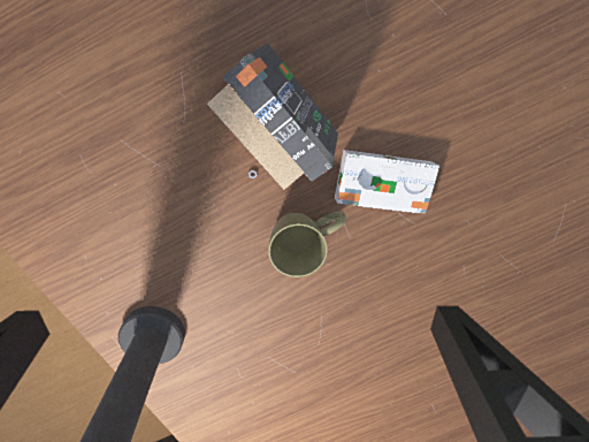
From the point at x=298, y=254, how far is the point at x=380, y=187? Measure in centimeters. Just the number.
14.0
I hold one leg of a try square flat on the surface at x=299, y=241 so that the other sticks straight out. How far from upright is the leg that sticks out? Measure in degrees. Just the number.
0
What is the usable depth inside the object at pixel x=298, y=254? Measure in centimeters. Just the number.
5.3
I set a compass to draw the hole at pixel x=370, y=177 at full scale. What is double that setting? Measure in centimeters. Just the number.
3.2
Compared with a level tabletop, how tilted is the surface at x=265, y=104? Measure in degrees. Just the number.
17
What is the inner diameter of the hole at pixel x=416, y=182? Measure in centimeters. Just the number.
3.2
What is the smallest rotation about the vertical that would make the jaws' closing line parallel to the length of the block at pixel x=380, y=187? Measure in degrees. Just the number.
8
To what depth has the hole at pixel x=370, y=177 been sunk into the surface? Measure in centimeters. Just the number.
1.4
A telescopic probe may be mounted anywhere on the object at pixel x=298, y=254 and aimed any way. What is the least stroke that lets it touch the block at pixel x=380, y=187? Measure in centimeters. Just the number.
1.0
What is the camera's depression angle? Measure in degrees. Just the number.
68
